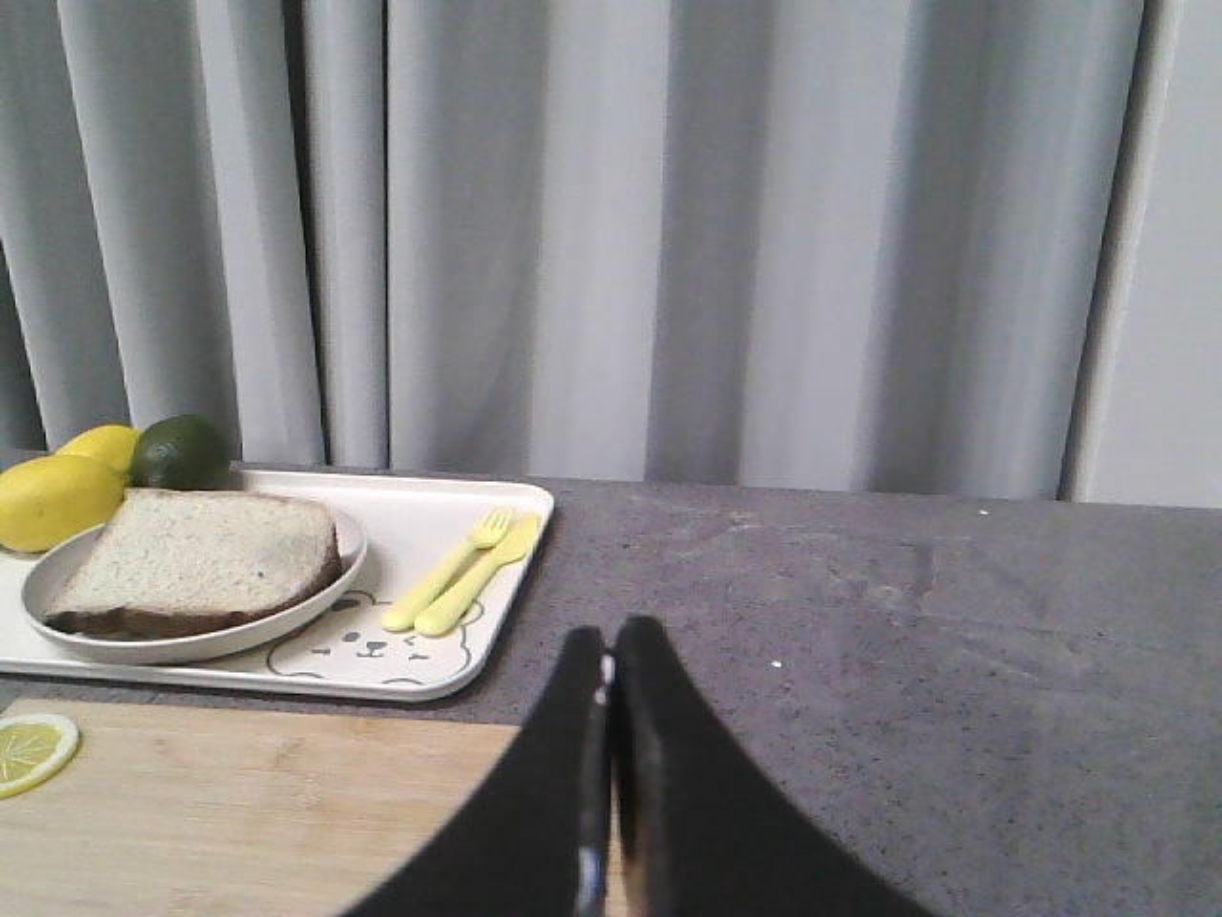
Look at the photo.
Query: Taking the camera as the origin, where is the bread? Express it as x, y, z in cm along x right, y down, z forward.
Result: [-24.0, 7.2, 54.5]
